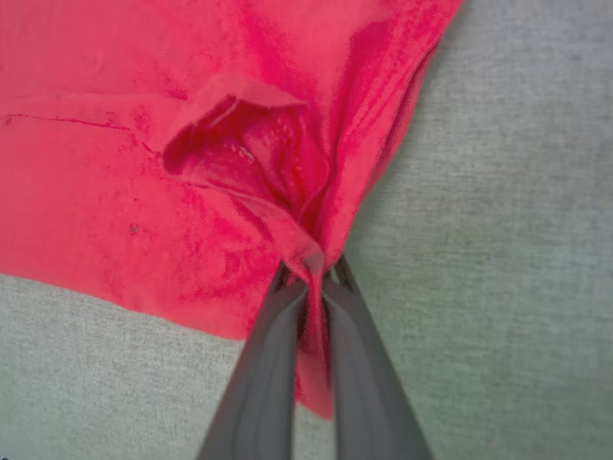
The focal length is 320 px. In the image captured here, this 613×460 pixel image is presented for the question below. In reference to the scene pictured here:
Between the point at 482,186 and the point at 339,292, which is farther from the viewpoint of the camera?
the point at 482,186

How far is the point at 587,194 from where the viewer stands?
3.69 inches

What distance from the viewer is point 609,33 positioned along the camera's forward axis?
0.09 m

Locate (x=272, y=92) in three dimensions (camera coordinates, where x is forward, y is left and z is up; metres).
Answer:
(0.112, 0.012, 0.050)

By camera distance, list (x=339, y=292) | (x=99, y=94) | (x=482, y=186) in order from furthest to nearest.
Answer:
1. (x=99, y=94)
2. (x=482, y=186)
3. (x=339, y=292)

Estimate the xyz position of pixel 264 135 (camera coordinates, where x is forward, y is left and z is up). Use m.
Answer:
(0.116, 0.016, 0.035)

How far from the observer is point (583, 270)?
94 mm

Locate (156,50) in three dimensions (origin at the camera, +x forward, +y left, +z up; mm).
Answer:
(132, 65, 78)

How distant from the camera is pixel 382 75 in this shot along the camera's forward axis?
0.10 metres

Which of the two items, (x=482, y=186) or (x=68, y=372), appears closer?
(x=482, y=186)

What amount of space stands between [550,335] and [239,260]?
4.26 inches

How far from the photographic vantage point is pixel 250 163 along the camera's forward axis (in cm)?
11.7

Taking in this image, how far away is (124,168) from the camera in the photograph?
137mm

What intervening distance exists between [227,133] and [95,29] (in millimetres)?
91

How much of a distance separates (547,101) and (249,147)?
0.10 metres

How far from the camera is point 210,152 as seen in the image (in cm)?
12.1

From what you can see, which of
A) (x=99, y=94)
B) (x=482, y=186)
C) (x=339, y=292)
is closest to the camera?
(x=339, y=292)

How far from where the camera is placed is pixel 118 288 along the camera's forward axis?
0.14 metres

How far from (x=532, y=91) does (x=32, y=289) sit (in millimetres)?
230

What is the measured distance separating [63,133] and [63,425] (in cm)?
14.7

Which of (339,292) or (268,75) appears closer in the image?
(339,292)

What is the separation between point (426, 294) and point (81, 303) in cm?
15.2

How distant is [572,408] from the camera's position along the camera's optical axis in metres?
0.10
